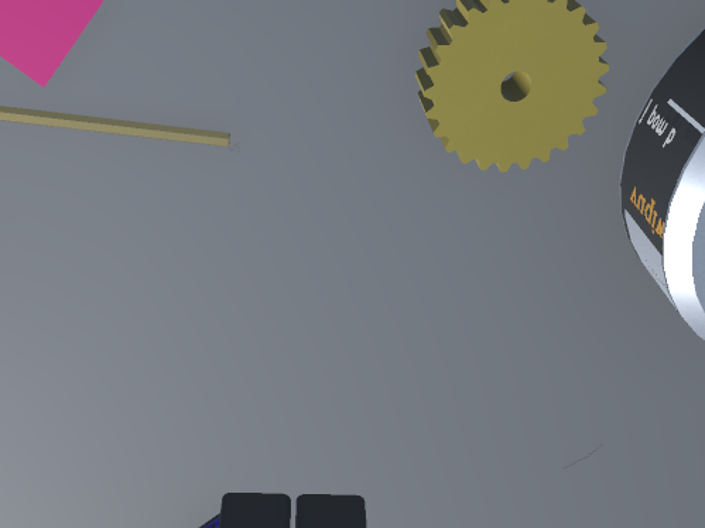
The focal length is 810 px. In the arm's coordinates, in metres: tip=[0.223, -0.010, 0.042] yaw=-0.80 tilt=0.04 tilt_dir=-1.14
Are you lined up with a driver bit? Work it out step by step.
Driver bit: at (92, 123)
Spot straight below the gripper: (284, 158)
Gap right in the image ≈ -0.043 m
Gap up in the image ≈ 0.009 m
Image right, in the arm's axes = (cos(yaw), sin(yaw)) = (cos(-0.80), sin(-0.80)) = (0.697, -0.717)
Image up, in the arm's axes = (-sin(yaw), cos(yaw)) = (0.717, 0.697)
Move = gap right × image right + gap up × image up = -0.043 × (0.697, -0.717) + 0.009 × (0.717, 0.697) = (-0.024, 0.037) m
Goal = tip + move = (0.223, -0.010) + (-0.024, 0.037) = (0.199, 0.027) m
Length of the move = √((-0.024)² + 0.037²) = 0.044 m
Lined up (within 0.02 m)? 0.044 ≥ 0.02, so no
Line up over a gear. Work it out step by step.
Gear: at (523, 99)
Spot straight below the gripper: (284, 158)
Gap right in the image ≈ 0.050 m
Gap up in the image ≈ 0.018 m
Image right, in the arm's axes = (cos(yaw), sin(yaw)) = (cos(-0.80), sin(-0.80)) = (0.697, -0.717)
Image up, in the arm's axes = (-sin(yaw), cos(yaw)) = (0.717, 0.697)
Move = gap right × image right + gap up × image up = 0.050 × (0.697, -0.717) + 0.018 × (0.717, 0.697) = (0.048, -0.023) m
Goal = tip + move = (0.223, -0.010) + (0.048, -0.023) = (0.271, -0.033) m
Length of the move = √(0.048² + (-0.023)²) = 0.053 m
Lined up already (within 0.02 m)? 0.053 ≥ 0.02, so no
